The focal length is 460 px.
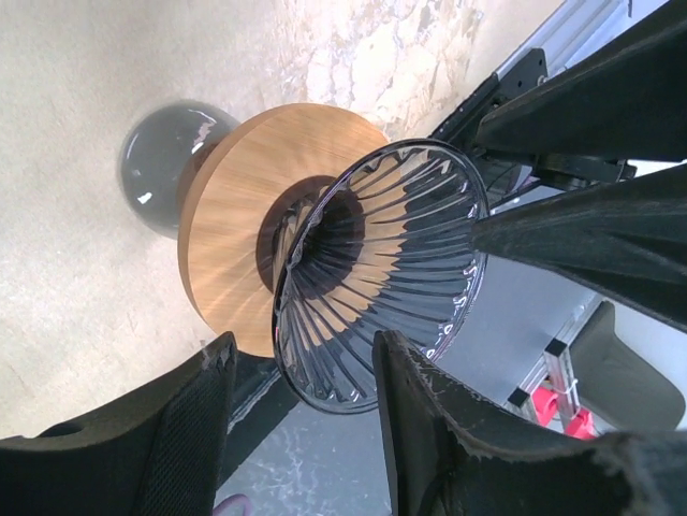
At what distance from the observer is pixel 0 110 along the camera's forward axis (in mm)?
236

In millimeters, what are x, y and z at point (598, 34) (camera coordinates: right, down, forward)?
(314, -274, 569)

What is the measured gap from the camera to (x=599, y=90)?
0.481 feet

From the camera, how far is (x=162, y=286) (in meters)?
0.33

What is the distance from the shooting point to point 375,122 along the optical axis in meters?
0.40

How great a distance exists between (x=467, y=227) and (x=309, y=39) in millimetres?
213

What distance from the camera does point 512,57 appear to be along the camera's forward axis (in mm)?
490

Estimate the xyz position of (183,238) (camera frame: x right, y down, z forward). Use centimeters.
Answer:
(-6.3, -0.8, 18.0)

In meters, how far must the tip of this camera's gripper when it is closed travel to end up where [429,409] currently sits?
0.07

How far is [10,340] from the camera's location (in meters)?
0.27

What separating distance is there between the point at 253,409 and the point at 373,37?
0.33 meters

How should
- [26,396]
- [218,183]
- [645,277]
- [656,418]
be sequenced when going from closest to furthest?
1. [645,277]
2. [218,183]
3. [26,396]
4. [656,418]

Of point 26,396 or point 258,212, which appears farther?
point 26,396

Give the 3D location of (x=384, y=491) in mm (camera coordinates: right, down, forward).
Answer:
(55, 312, 611)

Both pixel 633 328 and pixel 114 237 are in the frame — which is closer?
pixel 114 237

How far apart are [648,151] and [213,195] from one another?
15.9 cm

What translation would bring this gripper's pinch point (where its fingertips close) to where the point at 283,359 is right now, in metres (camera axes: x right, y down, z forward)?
(-0.010, 0.007, 0.002)

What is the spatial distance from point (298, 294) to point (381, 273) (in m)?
0.04

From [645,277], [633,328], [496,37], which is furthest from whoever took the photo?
[633,328]

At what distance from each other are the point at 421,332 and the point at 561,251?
0.09 meters

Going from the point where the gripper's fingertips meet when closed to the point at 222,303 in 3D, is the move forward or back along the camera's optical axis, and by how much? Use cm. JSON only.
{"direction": "forward", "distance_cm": 4.6}

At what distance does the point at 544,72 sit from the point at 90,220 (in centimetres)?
47.9

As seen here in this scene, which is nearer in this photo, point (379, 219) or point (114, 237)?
point (379, 219)

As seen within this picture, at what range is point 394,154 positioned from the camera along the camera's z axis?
154 mm

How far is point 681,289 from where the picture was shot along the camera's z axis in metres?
0.14

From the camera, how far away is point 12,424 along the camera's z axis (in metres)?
0.29

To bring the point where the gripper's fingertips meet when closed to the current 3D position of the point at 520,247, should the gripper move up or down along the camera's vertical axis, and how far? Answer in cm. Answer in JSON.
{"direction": "up", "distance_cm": 3.0}
